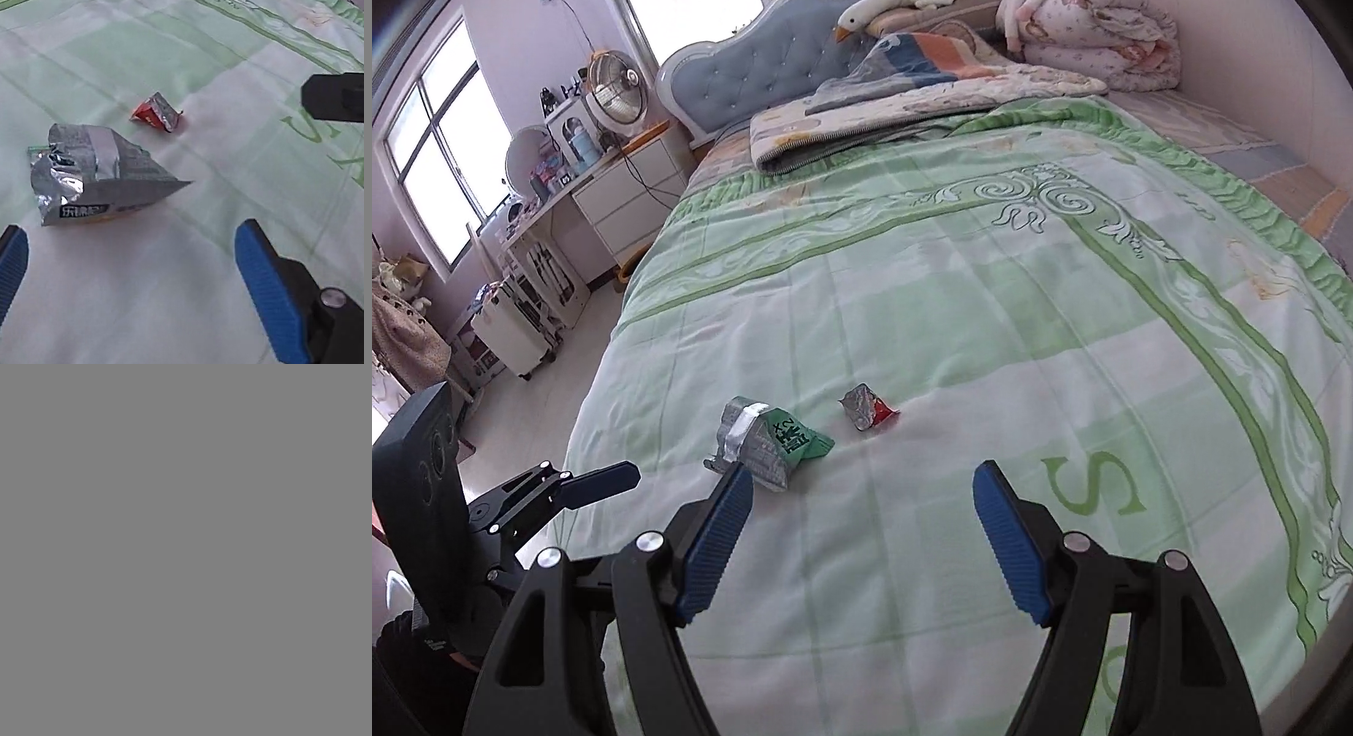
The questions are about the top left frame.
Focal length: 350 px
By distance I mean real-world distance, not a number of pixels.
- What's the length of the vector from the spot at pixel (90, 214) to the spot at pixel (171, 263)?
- 51 mm
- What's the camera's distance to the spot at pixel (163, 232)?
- 197 mm
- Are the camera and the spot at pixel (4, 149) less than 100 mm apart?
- no
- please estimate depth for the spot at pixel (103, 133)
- 177 mm
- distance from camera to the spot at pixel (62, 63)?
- 271 mm
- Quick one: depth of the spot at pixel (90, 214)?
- 175 mm
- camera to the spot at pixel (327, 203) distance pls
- 252 mm
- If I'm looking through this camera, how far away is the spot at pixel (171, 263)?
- 186 mm
